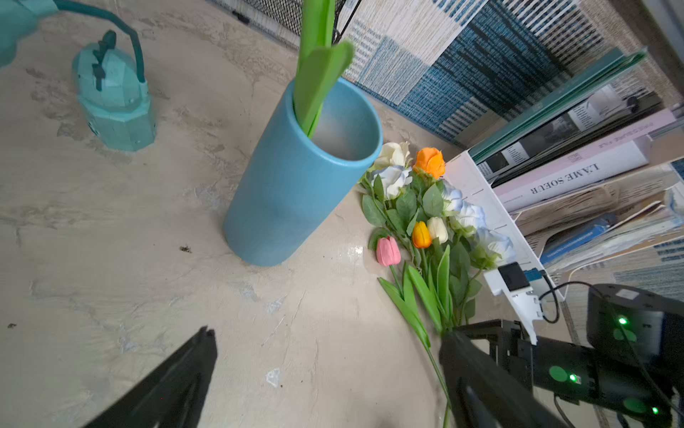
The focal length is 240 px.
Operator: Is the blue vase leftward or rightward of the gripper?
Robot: The answer is left.
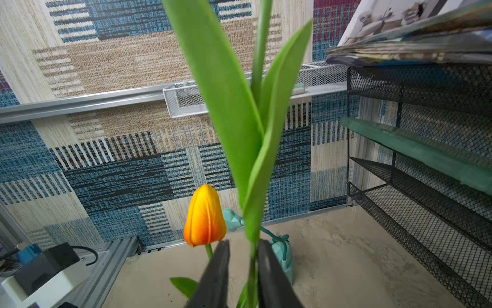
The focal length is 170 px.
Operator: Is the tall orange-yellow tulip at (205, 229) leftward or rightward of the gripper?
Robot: The answer is left.
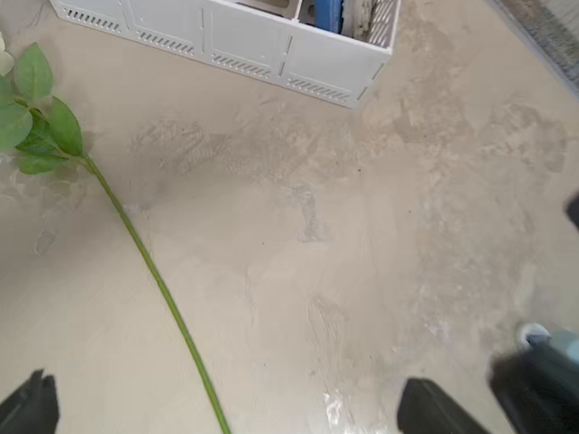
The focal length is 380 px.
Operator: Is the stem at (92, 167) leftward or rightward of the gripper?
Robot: The answer is left.
